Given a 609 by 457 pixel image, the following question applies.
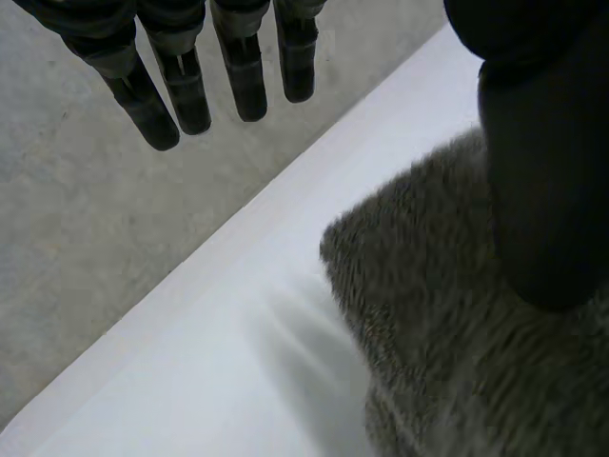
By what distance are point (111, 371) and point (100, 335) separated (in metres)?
0.15

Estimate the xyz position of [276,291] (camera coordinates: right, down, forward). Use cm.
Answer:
(-2.7, 5.7, 35.2)

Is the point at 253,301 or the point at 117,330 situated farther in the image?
the point at 117,330

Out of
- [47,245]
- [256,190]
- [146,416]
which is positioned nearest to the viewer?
[146,416]

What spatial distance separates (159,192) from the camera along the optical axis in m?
0.58

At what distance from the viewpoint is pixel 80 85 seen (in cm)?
50.7

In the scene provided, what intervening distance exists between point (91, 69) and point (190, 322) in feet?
1.23

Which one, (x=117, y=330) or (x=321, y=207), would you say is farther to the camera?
(x=117, y=330)

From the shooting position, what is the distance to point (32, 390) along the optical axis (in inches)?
21.48

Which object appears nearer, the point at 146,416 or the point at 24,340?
the point at 146,416

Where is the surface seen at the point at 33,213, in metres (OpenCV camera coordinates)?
(-0.374, -0.025, 0.509)

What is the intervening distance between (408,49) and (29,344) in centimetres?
82.1

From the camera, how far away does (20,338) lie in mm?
528

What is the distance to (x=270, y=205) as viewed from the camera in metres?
0.56

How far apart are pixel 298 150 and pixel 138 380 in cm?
43.9

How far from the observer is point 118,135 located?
0.54 m

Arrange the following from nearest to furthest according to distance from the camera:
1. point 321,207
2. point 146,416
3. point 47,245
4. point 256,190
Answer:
1. point 146,416
2. point 321,207
3. point 47,245
4. point 256,190

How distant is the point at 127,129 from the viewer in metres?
0.54

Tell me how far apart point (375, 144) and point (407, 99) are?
0.12 m

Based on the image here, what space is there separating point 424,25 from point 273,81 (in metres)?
0.35

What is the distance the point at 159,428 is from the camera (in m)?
0.30

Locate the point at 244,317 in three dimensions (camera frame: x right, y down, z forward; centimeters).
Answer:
(-5.7, 8.0, 35.0)

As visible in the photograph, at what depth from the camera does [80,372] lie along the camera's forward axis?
0.51 m
